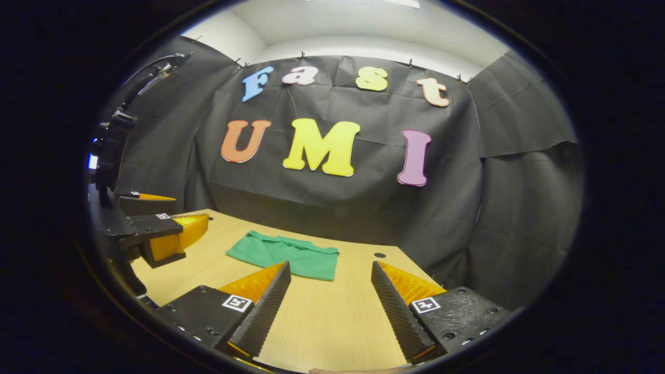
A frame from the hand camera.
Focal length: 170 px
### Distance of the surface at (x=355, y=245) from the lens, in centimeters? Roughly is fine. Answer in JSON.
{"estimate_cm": 76}

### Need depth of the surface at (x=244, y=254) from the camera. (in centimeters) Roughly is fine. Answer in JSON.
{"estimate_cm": 47}

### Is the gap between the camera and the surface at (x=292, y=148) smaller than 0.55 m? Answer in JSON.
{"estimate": false}

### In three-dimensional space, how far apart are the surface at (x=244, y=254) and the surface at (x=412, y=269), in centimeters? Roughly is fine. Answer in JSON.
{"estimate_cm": 62}

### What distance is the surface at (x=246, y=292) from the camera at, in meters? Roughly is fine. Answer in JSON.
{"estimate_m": 0.08}

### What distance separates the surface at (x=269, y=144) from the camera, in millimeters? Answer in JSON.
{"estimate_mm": 815}

